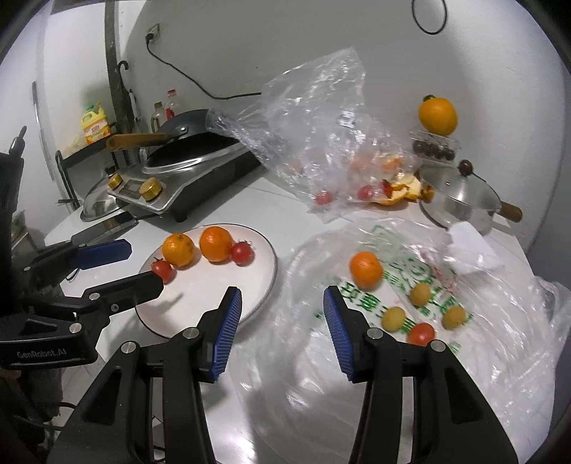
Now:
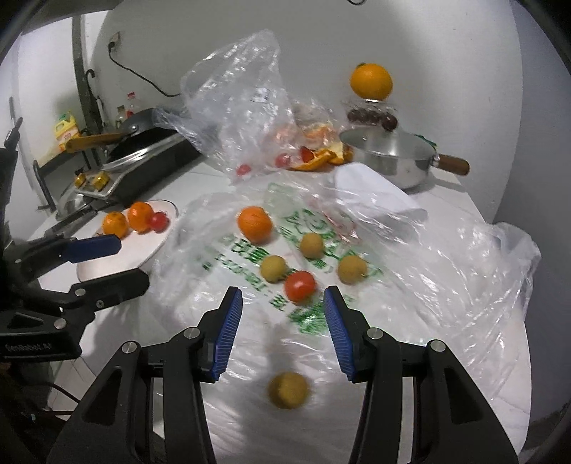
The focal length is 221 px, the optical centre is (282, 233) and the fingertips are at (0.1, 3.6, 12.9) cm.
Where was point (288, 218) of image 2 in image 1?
[390, 263]
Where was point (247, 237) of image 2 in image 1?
[356, 282]
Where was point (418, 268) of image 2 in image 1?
[501, 317]
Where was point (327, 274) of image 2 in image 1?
[433, 321]
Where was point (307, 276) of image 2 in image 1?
[429, 328]
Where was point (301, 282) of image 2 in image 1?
[426, 334]
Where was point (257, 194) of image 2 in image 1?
[361, 236]
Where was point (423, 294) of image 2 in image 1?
[502, 338]
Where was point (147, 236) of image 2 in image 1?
[224, 268]
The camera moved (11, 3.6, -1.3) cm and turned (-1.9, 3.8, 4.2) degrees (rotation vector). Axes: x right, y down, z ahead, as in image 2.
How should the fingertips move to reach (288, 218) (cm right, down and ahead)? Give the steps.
Same point in image 1: (390, 263)
Lens distortion: too large to triangulate
Depth ≈ 26.4 cm
Right of the camera = (x - centre x) * depth / focal length = (288 - 282) * 26.4 / 221 = 0.7 cm
Down from the camera = (y - centre y) * depth / focal length = (218 - 233) * 26.4 / 221 = -1.8 cm
From the fingertips = (right, down, depth) - fingertips = (0.7, -1.8, 26.4) - (0.1, 3.6, 12.9) = (0.6, -5.4, 13.5) cm
Is that point where the fingertips would close? no
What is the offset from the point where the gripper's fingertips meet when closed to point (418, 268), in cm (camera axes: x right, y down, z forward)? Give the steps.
Same point in image 1: (501, 317)
Lens distortion: too large to triangulate
Depth ≈ 18.6 cm
Right of the camera ≈ 13.4 cm
Down from the camera ≈ 3.5 cm
From the fingertips = (right, down, depth) - fingertips = (13.4, 3.5, 18.6) - (0.1, 3.6, 12.9) = (13.3, -0.1, 5.7) cm
Is that point where the fingertips would close? no
